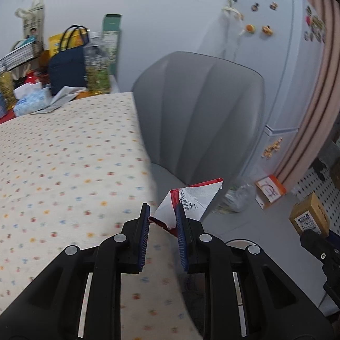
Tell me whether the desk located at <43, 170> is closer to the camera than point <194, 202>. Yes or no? No
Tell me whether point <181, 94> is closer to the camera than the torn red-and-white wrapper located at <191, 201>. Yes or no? No
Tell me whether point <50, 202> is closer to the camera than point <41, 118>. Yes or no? Yes
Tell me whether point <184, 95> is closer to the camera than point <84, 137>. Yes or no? No
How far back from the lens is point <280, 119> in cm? About 71 cm
